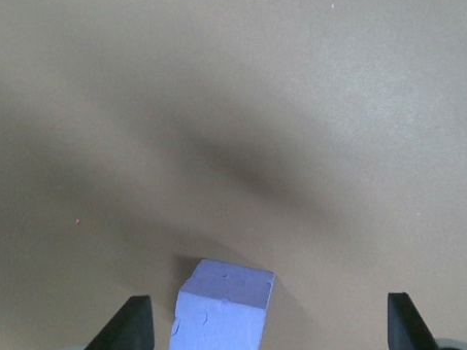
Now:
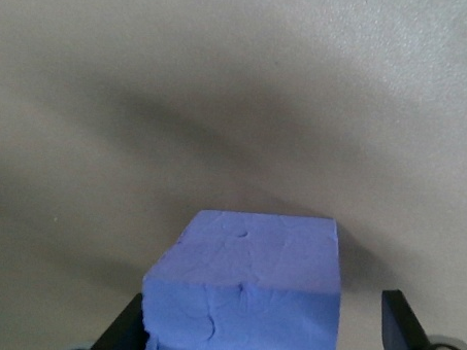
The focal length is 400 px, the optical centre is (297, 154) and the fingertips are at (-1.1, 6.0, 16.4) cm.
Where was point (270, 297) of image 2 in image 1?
[234, 307]
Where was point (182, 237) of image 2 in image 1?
[195, 272]
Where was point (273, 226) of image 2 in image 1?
[240, 273]
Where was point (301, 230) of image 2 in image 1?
[255, 277]
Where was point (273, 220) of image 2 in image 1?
[241, 270]
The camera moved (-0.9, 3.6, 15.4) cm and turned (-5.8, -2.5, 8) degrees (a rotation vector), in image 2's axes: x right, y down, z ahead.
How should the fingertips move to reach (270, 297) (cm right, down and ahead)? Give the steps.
In image 1: (234, 307)
Lens distortion: small, but the shift is too small to rely on once the turn is undone
Depth: about 11.6 cm
Right of the camera = (x - centre x) * depth / focal length = (270 - 297) * 11.6 / 400 = -0.8 cm
Down from the camera = (y - centre y) * depth / focal length = (297 - 154) * 11.6 / 400 = 4.1 cm
From the fingertips = (right, down, depth) - fingertips = (-0.8, 4.1, 11.6) - (-1.1, 6.0, 16.4) = (0.3, -1.9, -4.8) cm
Would the fingertips close on that exact spot? no
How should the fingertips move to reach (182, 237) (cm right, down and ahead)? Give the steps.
In image 1: (195, 272)
Lens distortion: small
Without the rotation = (195, 272) rotated by (5.8, 2.5, -8) degrees = (230, 240)
Disparity in x = 230 - 182 = 48 px
Pixels from centre = 230 - 297 = -67 px
Depth = (focal length * move right - pixels from centre * move ahead) / disparity = (400 * (-0.9) - (-67) * 15.4) / 48 = (-360 - (-1031.8)) / 48 = 671.8 / 48 = 14.0 cm
Right of the camera = (x - centre x) * depth / focal length = (182 - 297) * 14.0 / 400 = -4.0 cm
Down from the camera = (y - centre y) * depth / focal length = (237 - 154) * 14.0 / 400 = 2.9 cm
From the fingertips = (right, down, depth) - fingertips = (-4.0, 2.9, 14.0) - (-1.1, 6.0, 16.4) = (-2.9, -3.1, -2.4) cm
Would the fingertips close on that exact spot? no
